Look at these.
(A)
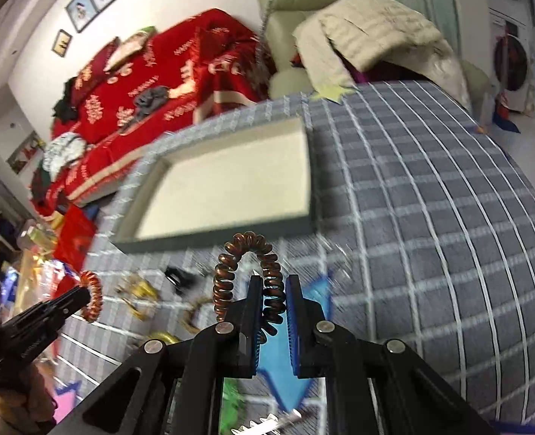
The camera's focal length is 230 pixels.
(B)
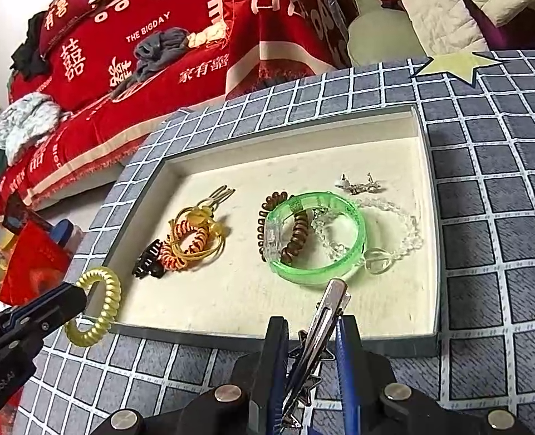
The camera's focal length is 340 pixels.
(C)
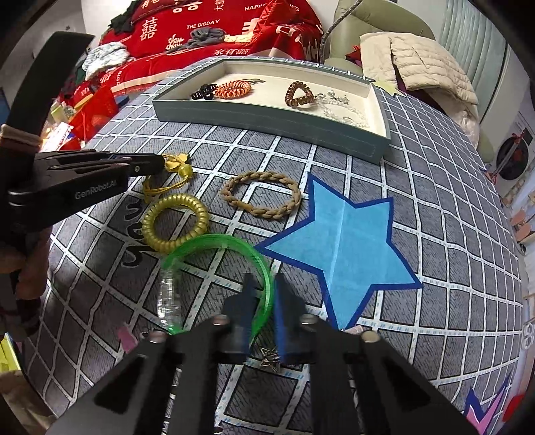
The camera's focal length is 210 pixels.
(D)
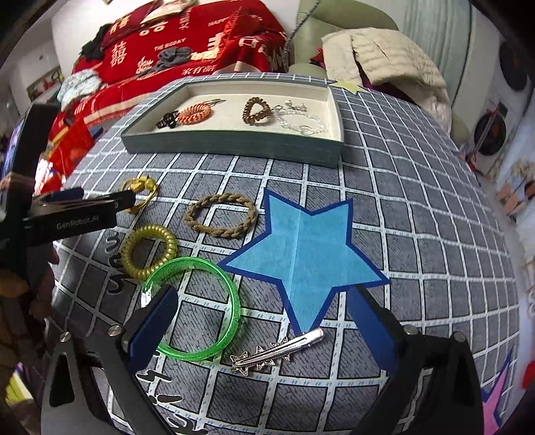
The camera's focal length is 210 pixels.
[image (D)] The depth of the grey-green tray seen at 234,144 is 0.211 metres.
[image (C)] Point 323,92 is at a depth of 0.275 metres.
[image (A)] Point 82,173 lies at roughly 1.336 metres from the camera.
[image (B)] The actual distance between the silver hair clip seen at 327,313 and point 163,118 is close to 1.197 metres.
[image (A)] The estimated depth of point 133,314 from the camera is 0.236 metres.
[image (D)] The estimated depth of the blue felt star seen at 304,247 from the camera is 0.160 metres.
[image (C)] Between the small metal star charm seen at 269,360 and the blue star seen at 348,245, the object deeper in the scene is the blue star.
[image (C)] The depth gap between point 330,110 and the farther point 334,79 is 0.040 metres.
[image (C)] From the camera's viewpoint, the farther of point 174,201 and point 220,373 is point 174,201.
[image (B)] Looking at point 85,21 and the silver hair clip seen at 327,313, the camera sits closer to the silver hair clip seen at 327,313.
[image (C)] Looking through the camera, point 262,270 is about 0.127 metres away.
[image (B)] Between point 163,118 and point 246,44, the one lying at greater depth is point 163,118.
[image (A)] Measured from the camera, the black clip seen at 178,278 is 0.237 metres away.
